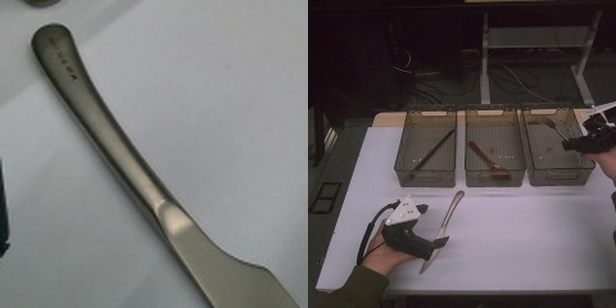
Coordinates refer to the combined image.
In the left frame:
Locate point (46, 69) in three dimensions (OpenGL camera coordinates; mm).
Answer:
(-44, 35, -187)

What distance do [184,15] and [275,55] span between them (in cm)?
4.9

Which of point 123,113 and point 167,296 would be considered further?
point 123,113

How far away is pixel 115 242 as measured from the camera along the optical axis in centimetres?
14.5

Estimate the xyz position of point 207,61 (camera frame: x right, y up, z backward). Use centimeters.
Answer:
(2.4, 4.1, -19.5)

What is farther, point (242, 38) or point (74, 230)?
point (242, 38)

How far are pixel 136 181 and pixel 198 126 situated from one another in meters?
0.04

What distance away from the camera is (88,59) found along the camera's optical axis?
197 millimetres

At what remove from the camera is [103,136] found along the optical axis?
0.545 feet

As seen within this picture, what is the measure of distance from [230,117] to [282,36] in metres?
0.06

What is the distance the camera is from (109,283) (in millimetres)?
137

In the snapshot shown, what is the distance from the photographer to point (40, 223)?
0.491 ft

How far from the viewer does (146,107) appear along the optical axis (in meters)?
0.18

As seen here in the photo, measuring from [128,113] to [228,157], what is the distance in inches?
1.70

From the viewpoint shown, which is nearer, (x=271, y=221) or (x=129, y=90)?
(x=271, y=221)

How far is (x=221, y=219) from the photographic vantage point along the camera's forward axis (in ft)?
0.49

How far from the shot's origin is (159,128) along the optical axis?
0.569 ft
